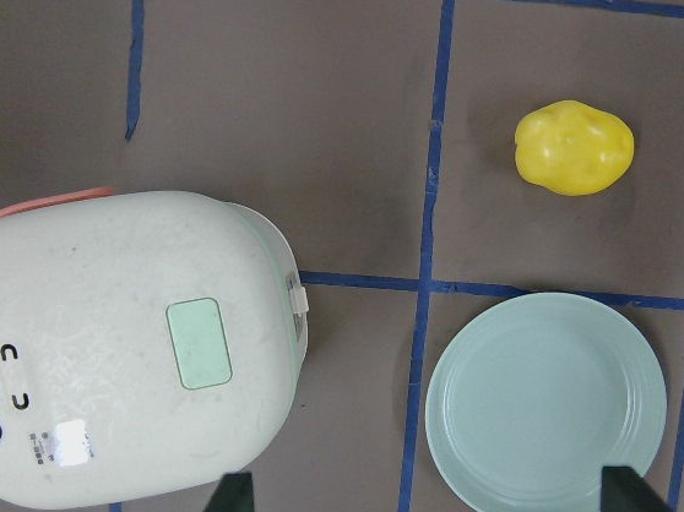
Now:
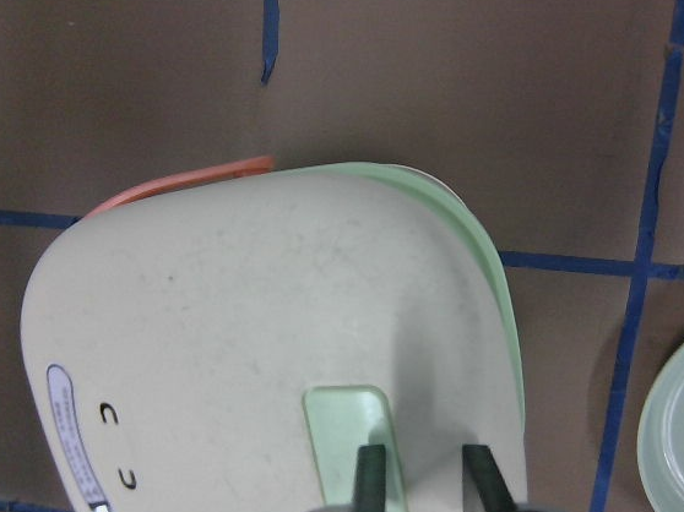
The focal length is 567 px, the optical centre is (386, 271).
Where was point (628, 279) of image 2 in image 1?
[415, 294]
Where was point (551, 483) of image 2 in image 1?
[367, 465]
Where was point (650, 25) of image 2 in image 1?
[417, 107]
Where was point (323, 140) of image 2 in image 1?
[175, 185]
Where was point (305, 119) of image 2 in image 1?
[161, 169]
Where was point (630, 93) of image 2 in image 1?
[407, 155]
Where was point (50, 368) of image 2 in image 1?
out of view
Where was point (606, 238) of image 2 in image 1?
[397, 261]
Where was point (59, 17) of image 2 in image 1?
out of view
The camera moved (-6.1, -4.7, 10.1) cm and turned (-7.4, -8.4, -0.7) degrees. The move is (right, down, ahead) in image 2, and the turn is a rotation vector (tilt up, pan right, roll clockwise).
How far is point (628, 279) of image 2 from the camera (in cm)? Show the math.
Match in image 1: (415, 294)
Lens distortion: small
Corrected for the turn = (415, 294) rotated by (7.4, 8.4, 0.7) degrees = (500, 221)
Parallax in x = 500 - 628 = -128 px
Pixels from centre = 500 - 386 = 114 px
Depth = (focal length * move right - pixels from centre * move ahead) / parallax = (567 * (-6.1) - 114 * 10.1) / (-128) = (-3458.7 - 1151.4) / (-128) = -4610.1 / (-128) = 36.0 cm
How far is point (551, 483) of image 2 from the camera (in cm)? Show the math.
Match in image 1: (367, 465)
Lens distortion: small
Corrected for the turn = (367, 465) rotated by (7.4, 8.4, 0.7) degrees = (448, 387)
Parallax in x = 448 - 551 = -103 px
Pixels from centre = 448 - 386 = 62 px
Depth = (focal length * move right - pixels from centre * move ahead) / parallax = (567 * (-6.1) - 62 * 10.1) / (-103) = (-3458.7 - 626.2) / (-103) = -4084.9 / (-103) = 39.7 cm
